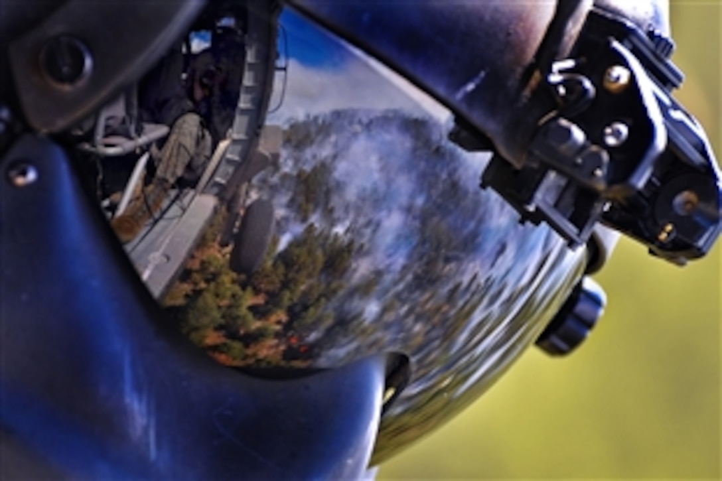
How far is the bolt near (66, 62) from where the picture was taken (cm)? -> 47.1 cm
How far is the spot at (436, 355) from where the picture was taken (cm)? -> 55.0 cm
How far is the spot at (234, 35) from where the picture was taken (cm)? -> 48.1 cm
How far is the spot at (351, 383) from where the picture was taken (cm)? -> 52.9 cm
How far is the spot at (331, 80) from where the picture was taken (cm)? -> 48.8 cm
How far do you reckon the bolt near (66, 62) is from the spot at (436, 355) (cm)? -> 15.4 cm
